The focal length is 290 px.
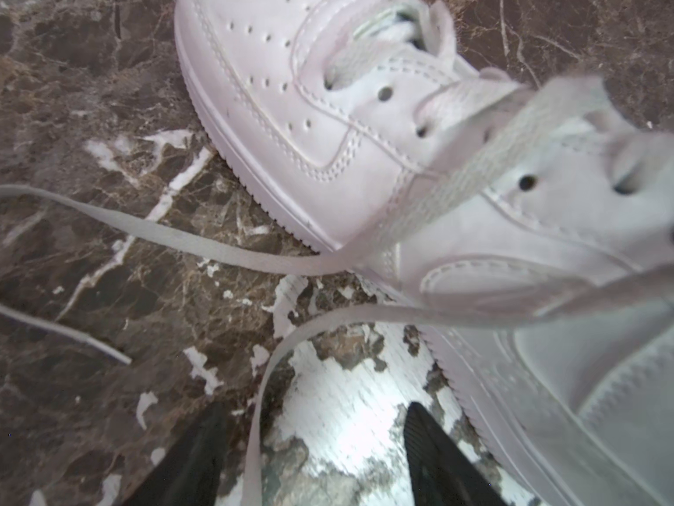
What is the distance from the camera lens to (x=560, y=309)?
0.067 metres

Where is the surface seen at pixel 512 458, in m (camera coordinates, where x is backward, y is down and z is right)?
(-0.129, 0.079, 0.072)

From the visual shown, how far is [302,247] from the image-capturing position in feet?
0.456

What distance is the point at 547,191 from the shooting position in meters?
0.067

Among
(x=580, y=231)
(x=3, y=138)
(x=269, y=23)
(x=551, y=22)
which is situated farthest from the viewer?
(x=551, y=22)

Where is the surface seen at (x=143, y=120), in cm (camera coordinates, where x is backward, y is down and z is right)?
(-12.7, -5.7, -8.9)

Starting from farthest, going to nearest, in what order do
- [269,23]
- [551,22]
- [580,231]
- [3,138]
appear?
[551,22], [3,138], [269,23], [580,231]

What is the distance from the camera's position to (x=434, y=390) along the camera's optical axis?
5.79 inches

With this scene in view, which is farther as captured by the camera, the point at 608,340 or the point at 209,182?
the point at 209,182

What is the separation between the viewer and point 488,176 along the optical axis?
2.68 inches

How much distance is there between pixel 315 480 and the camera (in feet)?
0.414

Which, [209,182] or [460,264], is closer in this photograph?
[460,264]

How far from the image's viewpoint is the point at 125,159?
122 mm

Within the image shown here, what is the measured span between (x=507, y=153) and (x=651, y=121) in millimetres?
243

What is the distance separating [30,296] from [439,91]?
0.157 meters

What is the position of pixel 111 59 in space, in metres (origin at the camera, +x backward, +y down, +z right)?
(-0.126, -0.084, -0.104)

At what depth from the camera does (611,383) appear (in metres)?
0.070

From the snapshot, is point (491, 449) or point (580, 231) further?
point (491, 449)

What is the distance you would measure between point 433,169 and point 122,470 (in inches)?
5.81

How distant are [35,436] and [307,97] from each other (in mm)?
149

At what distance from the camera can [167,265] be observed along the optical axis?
121 millimetres

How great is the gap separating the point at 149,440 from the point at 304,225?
100mm

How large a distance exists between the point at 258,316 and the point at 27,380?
8.8 centimetres
